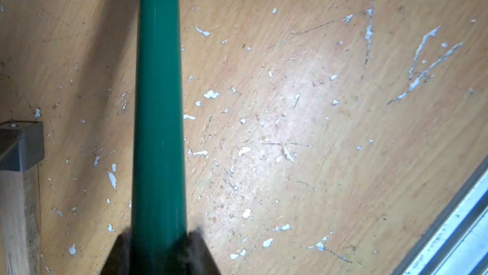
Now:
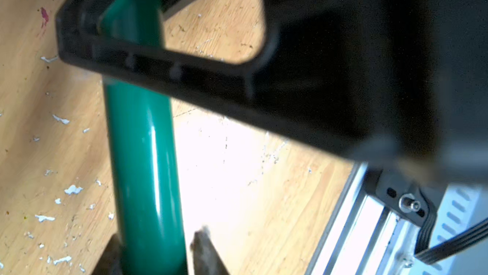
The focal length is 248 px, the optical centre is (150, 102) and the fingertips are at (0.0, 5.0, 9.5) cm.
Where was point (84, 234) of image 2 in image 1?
[219, 133]
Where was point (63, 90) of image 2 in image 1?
[205, 4]
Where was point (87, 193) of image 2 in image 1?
[223, 98]
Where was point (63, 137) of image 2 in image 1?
[203, 48]
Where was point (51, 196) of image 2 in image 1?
[193, 98]
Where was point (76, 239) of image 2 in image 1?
[212, 137]
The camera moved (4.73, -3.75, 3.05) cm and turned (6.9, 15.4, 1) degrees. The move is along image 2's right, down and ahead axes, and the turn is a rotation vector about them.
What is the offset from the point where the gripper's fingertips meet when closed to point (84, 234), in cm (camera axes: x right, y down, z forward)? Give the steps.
Match in image 1: (219, 133)
Lens distortion: small, but non-square pixels can throw off triangulation
Depth ~ 16.9 cm
Right of the camera ~ -4.6 cm
Down from the camera ~ 8.4 cm
From the fingertips = (right, down, depth) - fingertips = (-4.6, 8.4, 16.9) - (0.0, 5.0, 9.5) = (-4.6, 3.4, 7.4) cm
If I closed now, would that point be between the fingertips? no
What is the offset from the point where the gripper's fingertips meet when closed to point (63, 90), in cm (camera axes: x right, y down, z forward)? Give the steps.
Match in image 1: (205, 4)
Lens distortion: small
Without the rotation = (205, 4) rotated by (-6.9, -15.4, -1) degrees = (135, 39)
Shift in x = 135 - 63 = 72 px
Pixels from centre = 135 - 150 = -15 px
Depth = (focal length * move right - pixels from centre * move ahead) / shift = (248 * 4.73 - (-15) * 3.05) / 72 = (1173.04 - (-45.75)) / 72 = 1218.79 / 72 = 16.9 cm
Right of the camera = (x - centre x) * depth / focal length = (63 - 150) * 16.9 / 248 = -5.9 cm
Down from the camera = (y - centre y) * depth / focal length = (90 - 102) * 16.9 / 248 = -0.8 cm
From the fingertips = (right, down, depth) - fingertips = (-5.9, -0.8, 16.9) - (0.0, 5.0, 9.5) = (-5.9, -5.8, 7.4) cm
If I closed now, would that point be between the fingertips? no
